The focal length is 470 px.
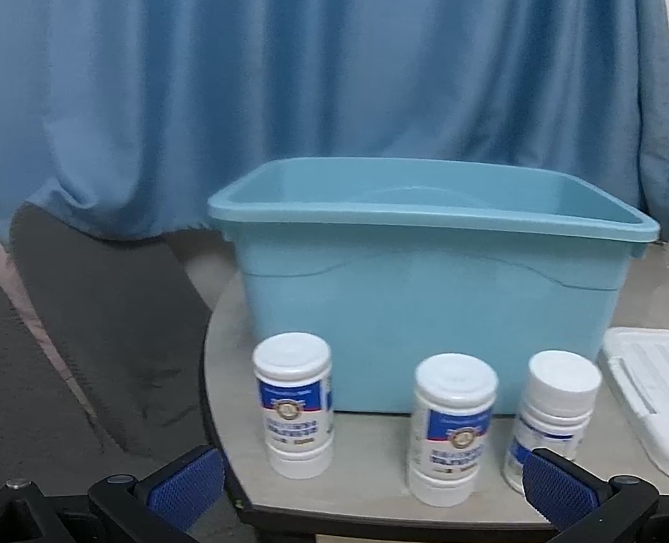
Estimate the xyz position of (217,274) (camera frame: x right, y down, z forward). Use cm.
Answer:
(-28.6, 0.3, 112.4)

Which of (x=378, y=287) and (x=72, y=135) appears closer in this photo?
(x=378, y=287)

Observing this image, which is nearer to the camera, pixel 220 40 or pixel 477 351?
pixel 477 351

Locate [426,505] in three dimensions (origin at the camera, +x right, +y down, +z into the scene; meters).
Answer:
(0.057, 0.148, 0.268)

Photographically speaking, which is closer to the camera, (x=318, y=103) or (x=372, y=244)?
(x=372, y=244)

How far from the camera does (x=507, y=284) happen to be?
0.950 ft

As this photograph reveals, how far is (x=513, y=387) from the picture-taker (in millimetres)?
327

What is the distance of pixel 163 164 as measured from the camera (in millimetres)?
907

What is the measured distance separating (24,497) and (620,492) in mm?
128

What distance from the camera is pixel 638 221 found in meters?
0.284

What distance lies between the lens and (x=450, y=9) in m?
0.750

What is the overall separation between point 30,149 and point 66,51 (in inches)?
8.78

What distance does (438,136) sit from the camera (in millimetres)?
788

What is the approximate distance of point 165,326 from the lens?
3.054 ft

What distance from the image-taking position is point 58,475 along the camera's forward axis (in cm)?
58.6

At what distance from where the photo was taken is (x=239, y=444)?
12.92 inches

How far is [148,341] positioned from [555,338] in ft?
2.537

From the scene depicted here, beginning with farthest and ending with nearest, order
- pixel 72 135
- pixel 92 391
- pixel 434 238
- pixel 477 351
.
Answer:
pixel 72 135
pixel 92 391
pixel 477 351
pixel 434 238

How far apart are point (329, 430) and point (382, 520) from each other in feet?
0.226

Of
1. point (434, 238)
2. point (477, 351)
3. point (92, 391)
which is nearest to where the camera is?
point (434, 238)

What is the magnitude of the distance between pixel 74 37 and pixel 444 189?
815 millimetres

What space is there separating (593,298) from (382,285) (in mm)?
148

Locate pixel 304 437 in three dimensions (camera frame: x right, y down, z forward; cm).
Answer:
(-2.0, 10.3, 27.9)
